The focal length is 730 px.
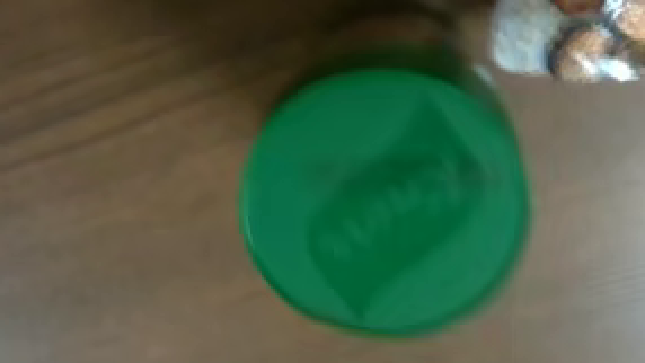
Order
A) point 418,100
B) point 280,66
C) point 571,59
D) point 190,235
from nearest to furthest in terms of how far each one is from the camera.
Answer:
1. point 418,100
2. point 571,59
3. point 280,66
4. point 190,235

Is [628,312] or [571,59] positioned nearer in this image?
[571,59]

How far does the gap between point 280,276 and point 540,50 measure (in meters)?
0.097

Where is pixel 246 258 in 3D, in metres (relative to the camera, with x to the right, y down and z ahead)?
(-0.026, 0.027, 0.269)

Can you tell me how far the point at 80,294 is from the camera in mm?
283

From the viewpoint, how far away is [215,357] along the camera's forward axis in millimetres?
287

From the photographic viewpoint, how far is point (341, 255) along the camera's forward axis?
16.9cm

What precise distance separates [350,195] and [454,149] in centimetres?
2.5

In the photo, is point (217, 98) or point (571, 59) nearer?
point (571, 59)

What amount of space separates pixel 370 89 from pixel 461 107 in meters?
0.020

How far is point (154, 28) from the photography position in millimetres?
243

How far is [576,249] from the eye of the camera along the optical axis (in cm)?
25.2

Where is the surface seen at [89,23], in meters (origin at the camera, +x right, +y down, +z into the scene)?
(-0.073, -0.051, 0.245)

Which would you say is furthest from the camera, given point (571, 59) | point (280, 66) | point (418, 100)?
point (280, 66)

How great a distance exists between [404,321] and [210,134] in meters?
0.110

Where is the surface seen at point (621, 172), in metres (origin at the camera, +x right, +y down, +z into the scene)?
(0.102, -0.003, 0.239)

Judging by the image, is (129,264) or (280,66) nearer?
(280,66)

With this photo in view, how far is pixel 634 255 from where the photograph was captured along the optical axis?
0.250 meters

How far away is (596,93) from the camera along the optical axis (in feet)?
0.757

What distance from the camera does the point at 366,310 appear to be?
174mm

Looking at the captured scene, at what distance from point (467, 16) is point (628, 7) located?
53 millimetres

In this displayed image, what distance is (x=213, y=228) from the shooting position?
10.50 inches

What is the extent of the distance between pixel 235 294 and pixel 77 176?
0.068 meters
